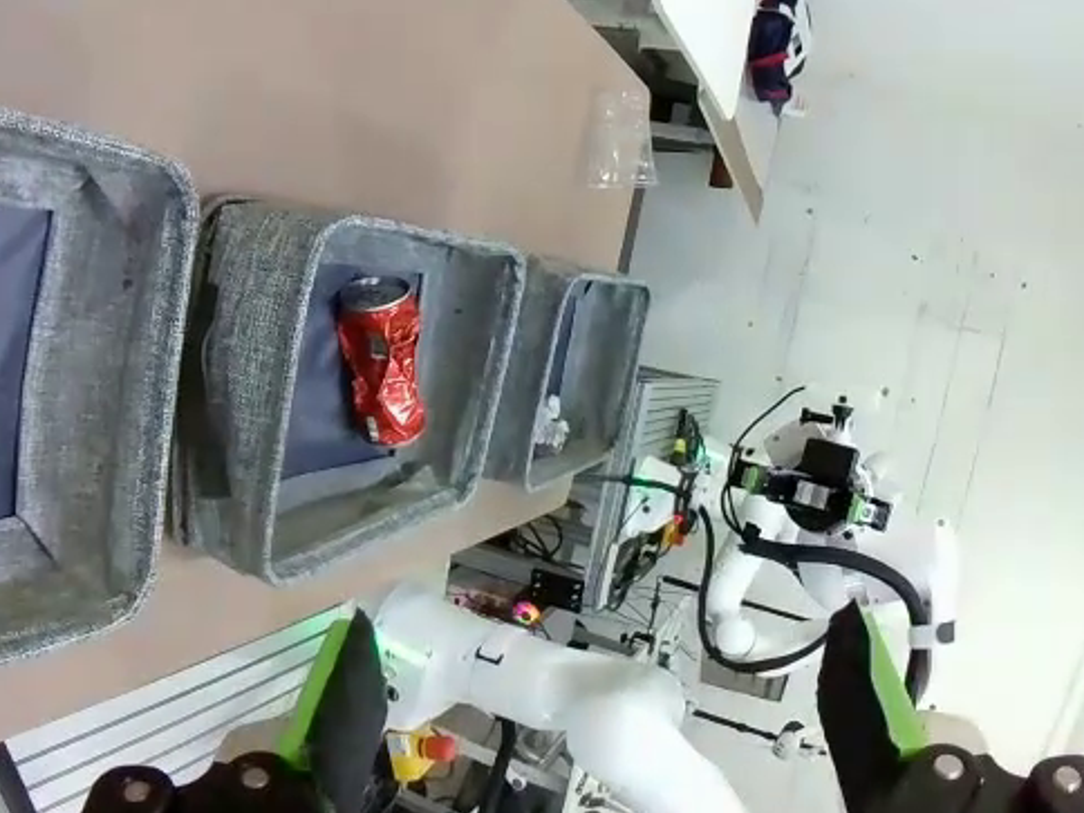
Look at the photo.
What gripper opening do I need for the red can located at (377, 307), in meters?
0.052
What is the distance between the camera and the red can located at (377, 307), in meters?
0.543
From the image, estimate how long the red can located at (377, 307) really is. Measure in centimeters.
12.5
